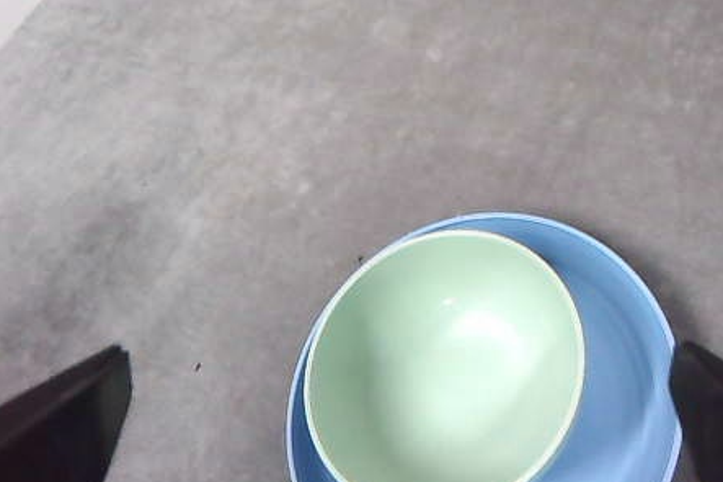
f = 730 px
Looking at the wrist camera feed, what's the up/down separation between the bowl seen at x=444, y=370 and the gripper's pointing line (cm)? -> 16.1 centimetres down in the wrist view.
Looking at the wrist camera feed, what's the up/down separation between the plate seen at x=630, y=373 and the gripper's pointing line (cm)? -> 14.0 centimetres down in the wrist view.
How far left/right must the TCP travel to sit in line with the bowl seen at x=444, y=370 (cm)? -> Approximately 2.4 centimetres right.
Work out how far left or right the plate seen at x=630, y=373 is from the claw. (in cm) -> About 11.1 centimetres right, I think.
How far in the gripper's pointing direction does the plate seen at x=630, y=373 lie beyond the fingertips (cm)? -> It's 19.7 centimetres.
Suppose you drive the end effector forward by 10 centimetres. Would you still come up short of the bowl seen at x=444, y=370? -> Yes.
